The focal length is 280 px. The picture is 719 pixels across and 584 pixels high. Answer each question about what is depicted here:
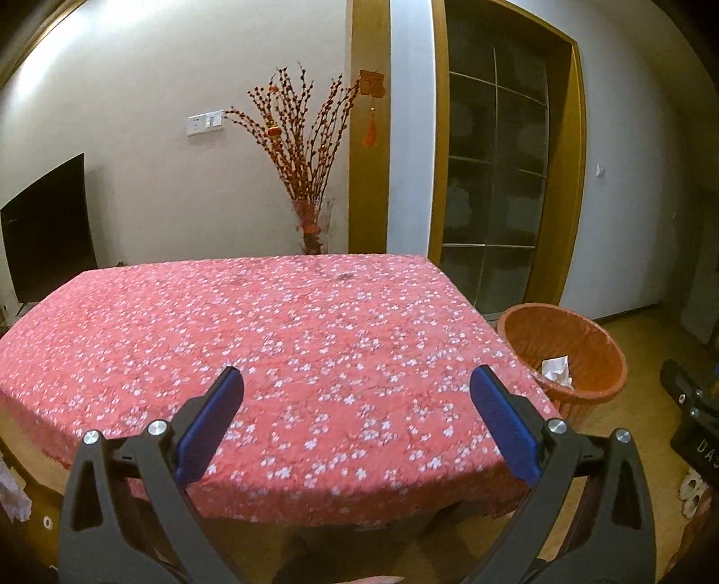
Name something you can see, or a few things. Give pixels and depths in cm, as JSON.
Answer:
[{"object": "table", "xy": [252, 324], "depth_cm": 40.1}]

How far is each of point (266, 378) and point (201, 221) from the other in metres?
1.007

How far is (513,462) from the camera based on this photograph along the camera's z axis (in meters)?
0.067

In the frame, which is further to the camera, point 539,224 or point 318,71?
point 539,224

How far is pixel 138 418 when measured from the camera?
0.681 ft

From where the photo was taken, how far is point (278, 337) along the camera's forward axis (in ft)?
1.226

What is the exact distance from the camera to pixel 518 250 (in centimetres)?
161.4

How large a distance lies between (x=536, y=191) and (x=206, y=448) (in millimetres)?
1977

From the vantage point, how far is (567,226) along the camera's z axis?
128.4 cm

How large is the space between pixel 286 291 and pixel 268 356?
192 mm

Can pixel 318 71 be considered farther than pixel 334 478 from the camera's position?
Yes

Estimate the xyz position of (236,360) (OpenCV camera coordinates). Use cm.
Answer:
(-15.5, 8.6, 32.1)

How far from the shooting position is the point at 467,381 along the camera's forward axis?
30.0 cm

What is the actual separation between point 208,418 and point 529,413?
10.5cm

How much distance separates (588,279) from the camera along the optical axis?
4.868 ft

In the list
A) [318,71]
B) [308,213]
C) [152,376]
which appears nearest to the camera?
[152,376]

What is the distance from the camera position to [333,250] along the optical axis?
1160 millimetres

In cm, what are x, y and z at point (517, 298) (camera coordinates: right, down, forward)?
(117.5, 4.0, 179.5)
